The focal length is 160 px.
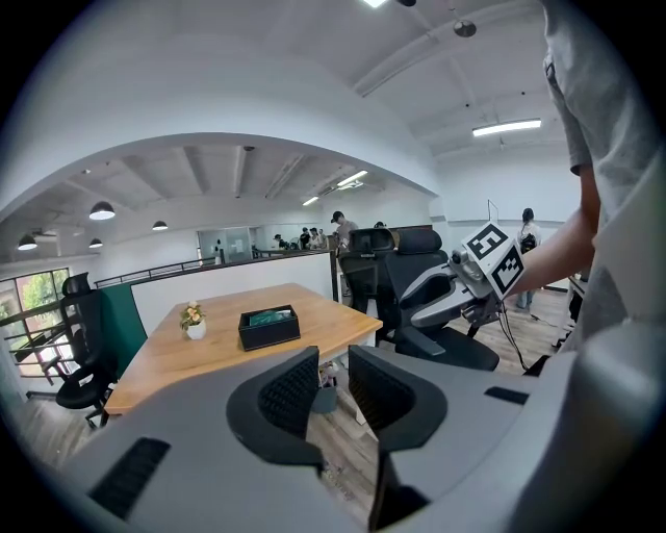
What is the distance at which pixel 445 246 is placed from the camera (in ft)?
12.039

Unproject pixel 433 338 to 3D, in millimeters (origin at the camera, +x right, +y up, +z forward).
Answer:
(678, -482, 890)

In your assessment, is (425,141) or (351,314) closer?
(351,314)

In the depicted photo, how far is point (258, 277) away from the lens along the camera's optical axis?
1.279 metres

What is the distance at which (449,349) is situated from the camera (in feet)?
2.492

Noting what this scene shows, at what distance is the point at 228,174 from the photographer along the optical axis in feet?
13.809

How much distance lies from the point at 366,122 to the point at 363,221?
376.0cm

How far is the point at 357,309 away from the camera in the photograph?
134.3 cm

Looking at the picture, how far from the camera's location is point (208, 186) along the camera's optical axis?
4686mm

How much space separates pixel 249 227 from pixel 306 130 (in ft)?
18.069

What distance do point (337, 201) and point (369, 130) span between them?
4356 millimetres

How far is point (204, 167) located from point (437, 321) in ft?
19.309

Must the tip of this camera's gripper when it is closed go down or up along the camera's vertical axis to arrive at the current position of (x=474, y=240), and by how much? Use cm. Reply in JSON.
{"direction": "up", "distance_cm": 9.4}

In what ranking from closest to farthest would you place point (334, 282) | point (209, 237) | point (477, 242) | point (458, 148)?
point (477, 242), point (334, 282), point (458, 148), point (209, 237)

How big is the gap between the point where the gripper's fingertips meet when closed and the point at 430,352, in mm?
647

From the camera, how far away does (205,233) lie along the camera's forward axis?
532.3cm

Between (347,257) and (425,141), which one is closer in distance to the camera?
(347,257)

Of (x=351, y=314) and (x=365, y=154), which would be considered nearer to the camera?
(x=351, y=314)

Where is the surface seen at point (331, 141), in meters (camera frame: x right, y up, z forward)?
(-0.005, 1.512, 1.588)

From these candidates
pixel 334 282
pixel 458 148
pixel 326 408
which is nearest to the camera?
pixel 326 408

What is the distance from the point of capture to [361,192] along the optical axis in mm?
5476

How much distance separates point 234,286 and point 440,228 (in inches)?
182.98

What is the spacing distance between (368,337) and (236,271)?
1.118 meters

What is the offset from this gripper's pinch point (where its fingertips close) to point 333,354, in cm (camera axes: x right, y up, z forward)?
(-0.2, -24.8, 38.8)

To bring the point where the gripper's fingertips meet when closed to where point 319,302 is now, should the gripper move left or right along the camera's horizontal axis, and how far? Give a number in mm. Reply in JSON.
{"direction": "left", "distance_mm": 78}

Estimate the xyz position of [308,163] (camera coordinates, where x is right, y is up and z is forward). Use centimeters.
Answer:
(-70.0, 309.6, 419.8)

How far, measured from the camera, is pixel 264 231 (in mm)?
5886
